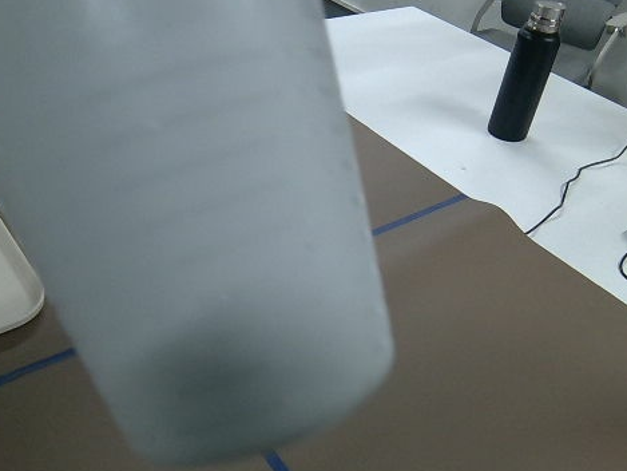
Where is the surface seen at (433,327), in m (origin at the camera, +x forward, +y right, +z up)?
(0.575, 0.112, -0.086)

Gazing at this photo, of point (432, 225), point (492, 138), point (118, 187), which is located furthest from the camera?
point (492, 138)

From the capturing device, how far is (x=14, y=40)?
0.373 ft

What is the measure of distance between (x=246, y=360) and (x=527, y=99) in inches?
40.89

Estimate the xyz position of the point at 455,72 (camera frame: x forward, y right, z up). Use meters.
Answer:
(1.319, 0.297, 0.340)

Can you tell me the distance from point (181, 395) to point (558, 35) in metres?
1.034

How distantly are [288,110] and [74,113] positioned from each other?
0.041m

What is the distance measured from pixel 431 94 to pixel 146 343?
116.9 centimetres

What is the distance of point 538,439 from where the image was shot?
48.7cm

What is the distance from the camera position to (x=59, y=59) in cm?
11.3

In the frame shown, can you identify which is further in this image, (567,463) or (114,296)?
(567,463)

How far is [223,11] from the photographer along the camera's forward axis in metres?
0.118

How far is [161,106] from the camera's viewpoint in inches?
4.54

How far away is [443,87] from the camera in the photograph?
125.2 cm

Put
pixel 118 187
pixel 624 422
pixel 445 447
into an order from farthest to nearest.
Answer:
pixel 624 422 > pixel 445 447 > pixel 118 187

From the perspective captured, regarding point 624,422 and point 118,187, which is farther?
point 624,422

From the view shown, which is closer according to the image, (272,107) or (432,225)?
(272,107)

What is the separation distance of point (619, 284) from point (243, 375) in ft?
2.672

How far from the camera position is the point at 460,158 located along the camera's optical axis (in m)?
1.039

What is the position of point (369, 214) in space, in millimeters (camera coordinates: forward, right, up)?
(707, 64, 23)

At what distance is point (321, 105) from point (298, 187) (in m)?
0.020

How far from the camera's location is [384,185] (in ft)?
2.488

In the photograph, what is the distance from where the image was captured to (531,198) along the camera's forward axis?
0.965m
